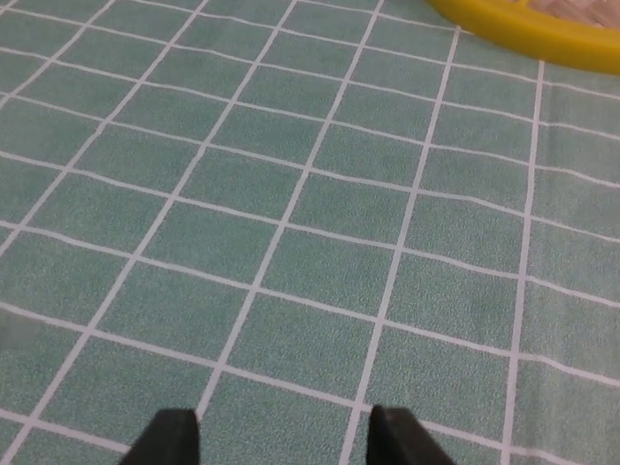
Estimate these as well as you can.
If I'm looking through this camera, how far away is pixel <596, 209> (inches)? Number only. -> 14.3
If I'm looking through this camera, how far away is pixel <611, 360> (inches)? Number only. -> 11.7
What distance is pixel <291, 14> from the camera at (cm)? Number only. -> 47.4
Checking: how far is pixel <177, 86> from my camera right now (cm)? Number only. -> 40.7
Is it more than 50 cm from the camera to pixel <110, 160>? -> nope
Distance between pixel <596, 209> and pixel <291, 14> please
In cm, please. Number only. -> 21.2
